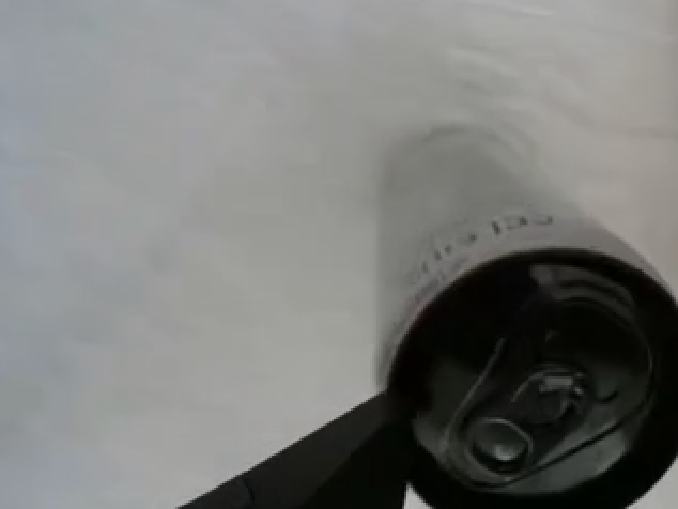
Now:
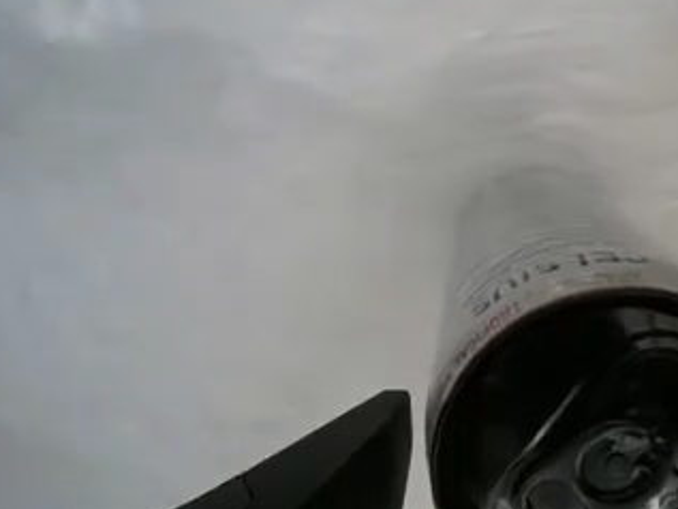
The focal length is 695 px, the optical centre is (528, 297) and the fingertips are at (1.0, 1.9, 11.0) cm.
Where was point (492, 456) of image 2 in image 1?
[440, 399]
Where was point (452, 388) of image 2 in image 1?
[406, 332]
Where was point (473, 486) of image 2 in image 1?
[425, 430]
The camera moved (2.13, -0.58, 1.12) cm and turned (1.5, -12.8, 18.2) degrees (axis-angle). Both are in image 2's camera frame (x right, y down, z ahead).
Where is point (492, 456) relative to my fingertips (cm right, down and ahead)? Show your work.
Match in image 1: (440, 399)
Lens distortion: small
With the camera's turn undone = (440, 399) rotated by (-1.5, 12.8, -18.2) degrees = (633, 416)
Shift in x = 633 - 492 = 141 px
Pixels from centre = 633 - 528 = 105 px
Depth = (focal length * move right - pixels from centre * move ahead) / shift = (695 * 2.13 - 105 * 1.12) / 141 = (1480.35 - 117.6) / 141 = 1362.75 / 141 = 9.7 cm
Right of the camera = (x - centre x) * depth / focal length = (492 - 528) * 9.7 / 695 = -0.5 cm
Down from the camera = (y - centre y) * depth / focal length = (456 - 297) * 9.7 / 695 = 2.2 cm
Offset = (right, down, depth) - fingertips = (-0.5, 2.2, 9.7) - (1.0, 1.9, 11.0) = (-1.5, 0.3, -1.3) cm
Between the fingers? yes
